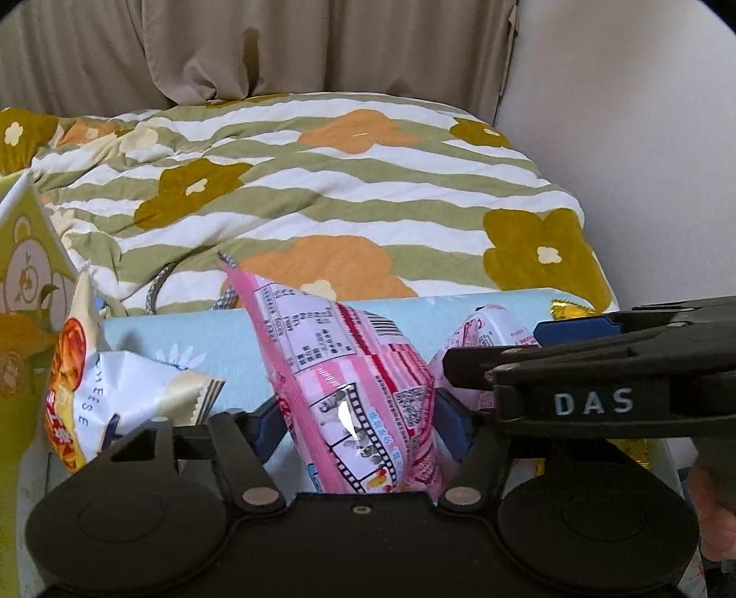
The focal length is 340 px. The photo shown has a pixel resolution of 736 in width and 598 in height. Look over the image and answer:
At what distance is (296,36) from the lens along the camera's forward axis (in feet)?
2.658

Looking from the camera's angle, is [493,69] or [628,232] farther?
[493,69]

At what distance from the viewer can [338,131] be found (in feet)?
2.410

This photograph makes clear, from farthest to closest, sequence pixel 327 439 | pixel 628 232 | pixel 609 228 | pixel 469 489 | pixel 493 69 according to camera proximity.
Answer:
1. pixel 493 69
2. pixel 609 228
3. pixel 628 232
4. pixel 327 439
5. pixel 469 489

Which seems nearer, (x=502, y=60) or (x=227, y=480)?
(x=227, y=480)

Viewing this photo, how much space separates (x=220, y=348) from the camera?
0.666 feet

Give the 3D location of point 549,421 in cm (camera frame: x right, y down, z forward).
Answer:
(4.8, 2.6, 7.5)

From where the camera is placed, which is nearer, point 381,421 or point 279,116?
point 381,421

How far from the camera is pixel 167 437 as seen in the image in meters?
0.080

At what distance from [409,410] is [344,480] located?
0.111 ft

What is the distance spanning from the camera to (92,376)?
0.107 m

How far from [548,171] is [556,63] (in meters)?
0.371

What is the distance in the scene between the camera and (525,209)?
620 millimetres

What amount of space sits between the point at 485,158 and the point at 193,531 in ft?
2.922

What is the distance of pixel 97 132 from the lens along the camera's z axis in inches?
27.09

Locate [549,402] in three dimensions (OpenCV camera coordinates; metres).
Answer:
(0.047, 0.021, 0.076)

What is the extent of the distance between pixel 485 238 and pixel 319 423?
54.5cm

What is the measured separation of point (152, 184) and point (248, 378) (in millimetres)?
657

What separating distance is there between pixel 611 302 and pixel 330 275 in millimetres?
493

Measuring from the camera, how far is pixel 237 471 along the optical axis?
0.228 ft

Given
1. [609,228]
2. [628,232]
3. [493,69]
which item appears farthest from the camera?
[493,69]

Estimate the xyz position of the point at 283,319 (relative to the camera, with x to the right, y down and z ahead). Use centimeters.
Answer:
(-3.0, 0.0, 12.7)

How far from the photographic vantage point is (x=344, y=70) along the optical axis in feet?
3.254
